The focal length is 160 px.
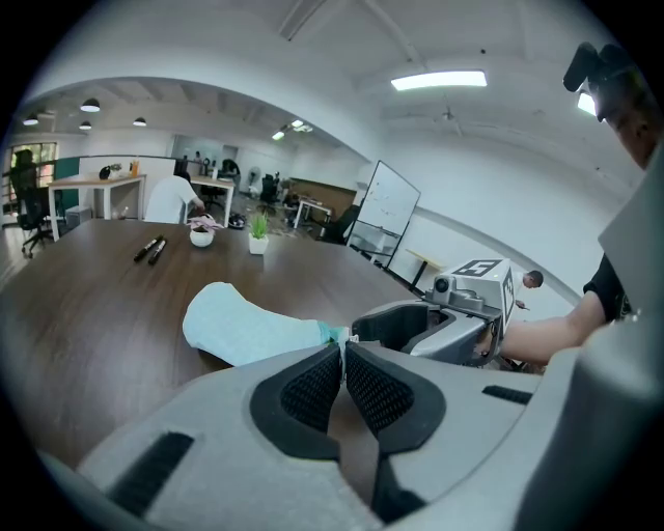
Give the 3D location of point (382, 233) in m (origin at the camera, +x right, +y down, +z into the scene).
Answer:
(0.757, -0.538, 2.587)

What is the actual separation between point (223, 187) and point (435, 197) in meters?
3.437

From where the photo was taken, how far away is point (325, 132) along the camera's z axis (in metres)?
2.290

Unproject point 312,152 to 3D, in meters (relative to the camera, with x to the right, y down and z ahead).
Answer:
(-0.884, -3.976, 4.804)

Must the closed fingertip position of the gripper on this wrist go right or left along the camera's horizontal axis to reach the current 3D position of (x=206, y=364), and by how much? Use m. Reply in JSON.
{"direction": "left", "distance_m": 0.166}

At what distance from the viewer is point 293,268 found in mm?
428

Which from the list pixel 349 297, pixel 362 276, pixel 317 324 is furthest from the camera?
pixel 362 276

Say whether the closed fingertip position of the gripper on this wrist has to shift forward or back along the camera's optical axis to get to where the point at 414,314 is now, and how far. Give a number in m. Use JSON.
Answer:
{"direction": "forward", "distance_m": 0.063}

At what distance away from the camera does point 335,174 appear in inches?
172.84

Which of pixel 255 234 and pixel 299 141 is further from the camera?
pixel 299 141

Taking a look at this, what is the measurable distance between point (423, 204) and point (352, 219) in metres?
1.422

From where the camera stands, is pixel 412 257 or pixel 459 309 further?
pixel 412 257

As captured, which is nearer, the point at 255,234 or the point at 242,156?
the point at 255,234

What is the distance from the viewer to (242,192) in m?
4.706

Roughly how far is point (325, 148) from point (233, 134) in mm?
3046

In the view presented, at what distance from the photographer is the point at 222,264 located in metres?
0.316

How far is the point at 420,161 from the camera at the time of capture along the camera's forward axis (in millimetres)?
2469

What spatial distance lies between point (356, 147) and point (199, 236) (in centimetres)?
339.8

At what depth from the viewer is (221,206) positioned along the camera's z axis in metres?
3.142

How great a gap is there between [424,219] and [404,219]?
0.402 metres

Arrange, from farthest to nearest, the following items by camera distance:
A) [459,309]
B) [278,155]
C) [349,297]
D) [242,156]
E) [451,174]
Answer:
[278,155] > [242,156] > [451,174] > [349,297] > [459,309]

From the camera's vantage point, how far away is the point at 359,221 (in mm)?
2189

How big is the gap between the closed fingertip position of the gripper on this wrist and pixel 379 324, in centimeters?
6.5

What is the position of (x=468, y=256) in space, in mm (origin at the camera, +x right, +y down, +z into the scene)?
(2056, -138, 2053)

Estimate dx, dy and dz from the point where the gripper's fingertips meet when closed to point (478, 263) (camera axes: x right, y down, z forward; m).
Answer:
(0.184, -0.055, 0.061)

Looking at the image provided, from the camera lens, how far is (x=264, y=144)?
4.248 meters

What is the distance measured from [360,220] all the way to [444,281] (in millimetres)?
2105
